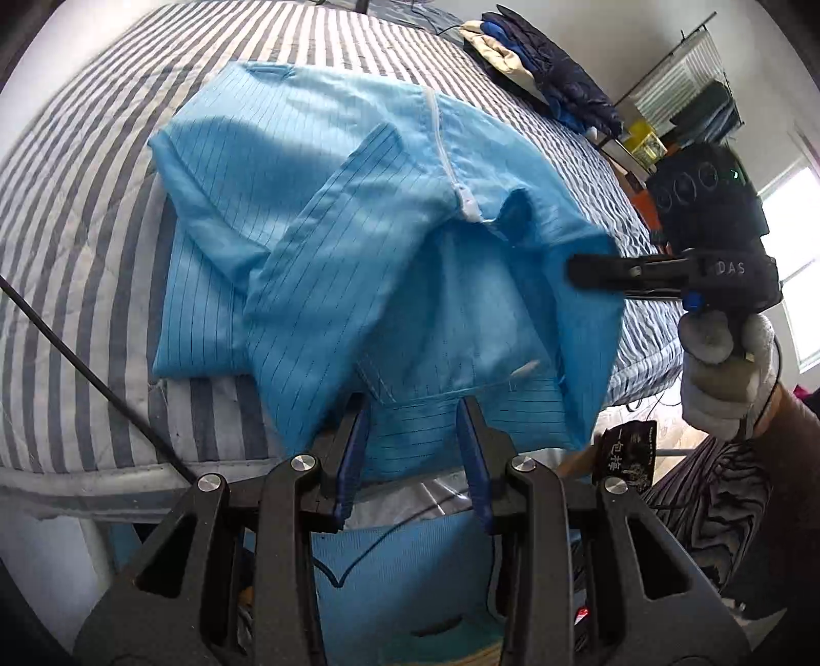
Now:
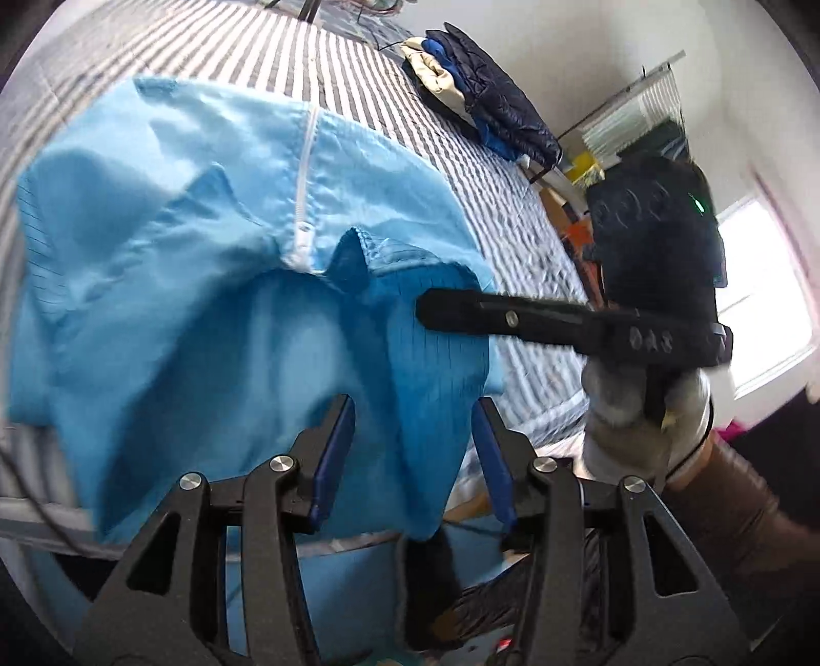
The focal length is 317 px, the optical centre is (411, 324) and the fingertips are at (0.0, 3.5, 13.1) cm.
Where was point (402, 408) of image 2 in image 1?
[562, 336]
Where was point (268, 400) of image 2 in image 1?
[464, 330]
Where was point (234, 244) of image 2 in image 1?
[431, 194]
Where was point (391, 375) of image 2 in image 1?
[555, 308]
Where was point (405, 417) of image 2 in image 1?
[566, 344]
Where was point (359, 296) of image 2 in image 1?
[520, 242]
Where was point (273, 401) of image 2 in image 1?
[468, 330]
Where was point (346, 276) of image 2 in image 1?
[510, 226]
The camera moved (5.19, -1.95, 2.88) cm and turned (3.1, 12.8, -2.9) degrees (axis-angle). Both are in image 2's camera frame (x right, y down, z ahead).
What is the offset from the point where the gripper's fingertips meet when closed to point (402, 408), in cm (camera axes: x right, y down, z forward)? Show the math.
Match in image 1: (562, 336)
Lens distortion: too large to triangulate
Estimated depth ≈ 14.3 cm
Right of the camera = (x − centre x) × depth ÷ focal length = (402 − 411) × 14.3 ÷ 317 = -0.4 cm
Down from the camera = (y − centre y) × depth ÷ focal length = (408 − 324) × 14.3 ÷ 317 = 3.8 cm
Offset = (right, down, depth) − fingertips = (-0.4, 3.8, 14.3) − (0.0, 3.5, 13.1) = (-0.4, 0.3, 1.2) cm
Would closing now pinch that exact spot? maybe
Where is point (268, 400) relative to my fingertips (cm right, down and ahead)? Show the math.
Match in image 1: (464, 330)
Lens distortion: too large to triangulate
Estimated depth ≈ 11.3 cm
Right of the camera ≈ -5.6 cm
Down from the camera ≈ 3.0 cm
Offset = (right, down, depth) − fingertips = (-5.6, 3.0, 11.3) − (0.0, 3.5, 13.1) = (-5.6, -0.5, -1.8) cm
Would closing now pinch that exact spot? no
